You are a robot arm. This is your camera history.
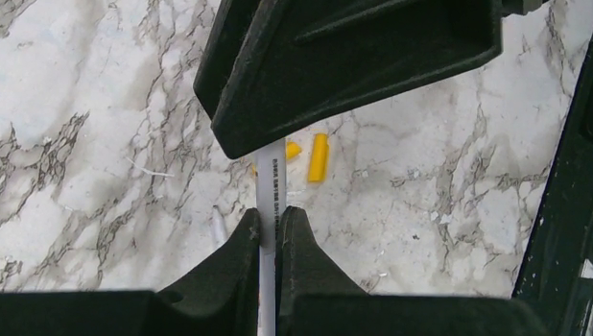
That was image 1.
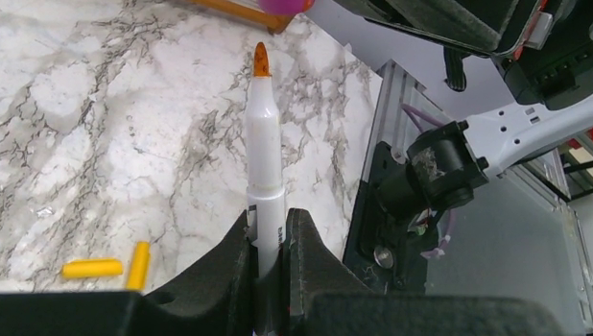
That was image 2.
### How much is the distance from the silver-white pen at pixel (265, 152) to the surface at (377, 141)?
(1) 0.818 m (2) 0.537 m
2

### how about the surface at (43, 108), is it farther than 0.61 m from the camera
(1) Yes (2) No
2

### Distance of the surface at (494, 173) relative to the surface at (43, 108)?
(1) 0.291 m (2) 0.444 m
2

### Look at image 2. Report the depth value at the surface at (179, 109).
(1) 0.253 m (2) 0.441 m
2

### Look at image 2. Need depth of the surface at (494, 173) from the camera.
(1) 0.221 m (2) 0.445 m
2

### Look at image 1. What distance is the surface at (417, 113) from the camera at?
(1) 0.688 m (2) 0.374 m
2

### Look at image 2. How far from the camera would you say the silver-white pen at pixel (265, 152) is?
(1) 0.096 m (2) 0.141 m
1

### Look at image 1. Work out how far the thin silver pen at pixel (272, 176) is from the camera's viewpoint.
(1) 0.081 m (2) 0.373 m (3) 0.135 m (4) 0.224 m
3

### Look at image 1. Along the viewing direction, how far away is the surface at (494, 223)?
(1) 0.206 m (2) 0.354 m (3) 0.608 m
2

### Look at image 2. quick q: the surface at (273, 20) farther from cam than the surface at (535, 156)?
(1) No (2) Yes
2

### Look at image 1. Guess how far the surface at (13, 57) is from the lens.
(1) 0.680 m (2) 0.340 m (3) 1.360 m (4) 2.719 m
2

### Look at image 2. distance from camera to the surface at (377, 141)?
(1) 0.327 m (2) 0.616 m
2

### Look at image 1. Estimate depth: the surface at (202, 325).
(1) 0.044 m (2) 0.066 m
1

